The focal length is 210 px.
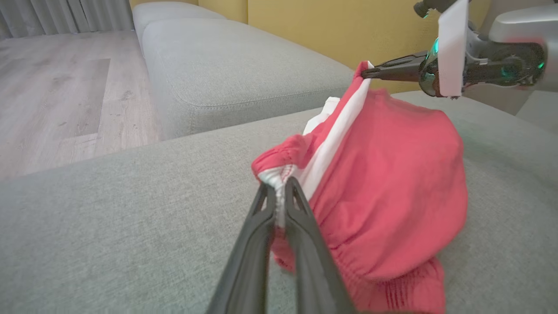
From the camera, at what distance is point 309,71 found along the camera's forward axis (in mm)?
561

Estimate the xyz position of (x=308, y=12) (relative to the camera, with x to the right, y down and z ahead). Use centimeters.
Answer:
(11.8, -62.1, 84.4)

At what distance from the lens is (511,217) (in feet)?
0.603

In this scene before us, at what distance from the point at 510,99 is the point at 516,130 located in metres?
0.456

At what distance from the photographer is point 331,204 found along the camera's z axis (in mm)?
135

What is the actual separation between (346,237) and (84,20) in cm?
358.3

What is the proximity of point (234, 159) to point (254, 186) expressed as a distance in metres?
0.047

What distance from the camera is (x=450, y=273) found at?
0.140m

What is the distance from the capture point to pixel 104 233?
14.7 centimetres

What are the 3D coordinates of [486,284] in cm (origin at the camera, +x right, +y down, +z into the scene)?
(14.0, 8.0, 13.6)

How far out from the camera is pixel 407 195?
0.441 feet

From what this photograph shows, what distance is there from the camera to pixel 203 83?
1.499 feet

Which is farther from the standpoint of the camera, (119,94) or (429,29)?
(119,94)

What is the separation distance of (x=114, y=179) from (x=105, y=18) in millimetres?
3388

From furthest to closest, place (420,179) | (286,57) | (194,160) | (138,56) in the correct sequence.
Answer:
1. (138,56)
2. (286,57)
3. (194,160)
4. (420,179)

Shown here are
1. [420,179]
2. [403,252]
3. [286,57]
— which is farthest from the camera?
[286,57]

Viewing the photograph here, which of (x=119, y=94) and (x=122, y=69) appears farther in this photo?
(x=122, y=69)

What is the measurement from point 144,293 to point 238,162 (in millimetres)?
132

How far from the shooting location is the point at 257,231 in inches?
2.91

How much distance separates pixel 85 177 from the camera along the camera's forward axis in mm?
200

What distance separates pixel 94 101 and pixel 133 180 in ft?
4.136

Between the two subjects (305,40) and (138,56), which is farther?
(138,56)

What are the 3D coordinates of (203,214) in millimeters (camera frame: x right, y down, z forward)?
(-59, 37, 164)
